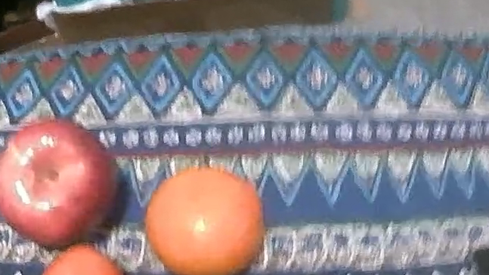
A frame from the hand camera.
If x-coordinates increased from the right edge toward the left edge, would the medium orange seen at [202, 216] have a higher x-coordinate than the red apple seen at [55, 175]?
A. yes
B. no
Answer: B
Quick one: tapping the red apple to move it farther from the medium orange seen at [202, 216]. right or left side, as seen in the image?
A. left
B. right
Answer: B
